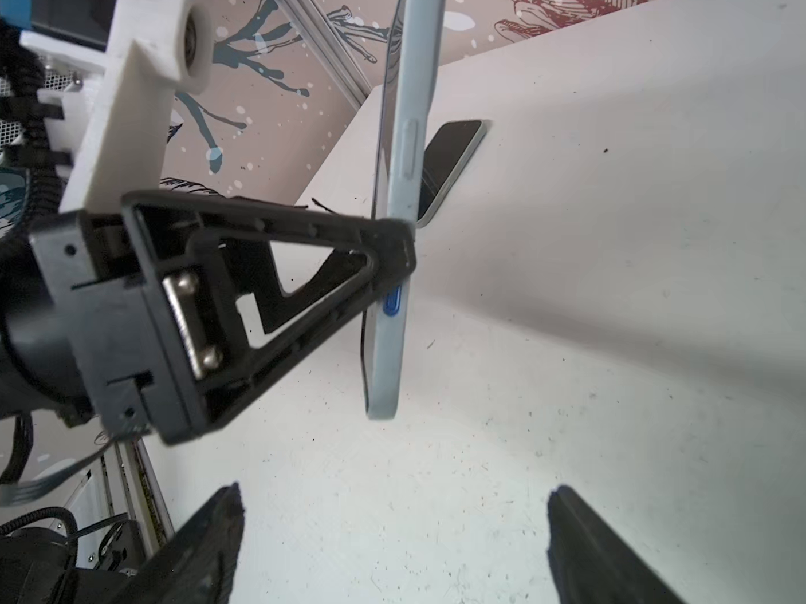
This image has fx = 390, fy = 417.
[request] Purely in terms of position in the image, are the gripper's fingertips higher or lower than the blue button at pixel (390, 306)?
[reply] Lower.
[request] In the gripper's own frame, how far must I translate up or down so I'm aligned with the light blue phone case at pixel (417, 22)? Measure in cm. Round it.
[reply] 10 centimeters up.
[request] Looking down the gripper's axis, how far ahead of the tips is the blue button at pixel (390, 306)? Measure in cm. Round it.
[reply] 6 centimeters.
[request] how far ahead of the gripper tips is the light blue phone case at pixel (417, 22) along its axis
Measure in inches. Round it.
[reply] 3 inches.
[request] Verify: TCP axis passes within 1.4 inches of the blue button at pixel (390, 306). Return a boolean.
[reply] True
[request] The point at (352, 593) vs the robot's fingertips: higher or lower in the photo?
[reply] Lower.
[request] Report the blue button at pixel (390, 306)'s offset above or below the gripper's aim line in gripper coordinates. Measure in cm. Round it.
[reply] 2 centimeters up.
